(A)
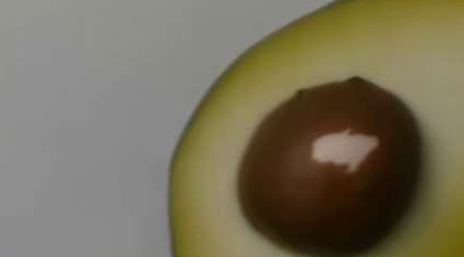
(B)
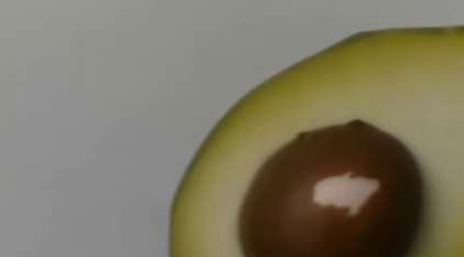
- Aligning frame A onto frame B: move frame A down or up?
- Down.
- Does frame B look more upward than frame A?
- Yes.
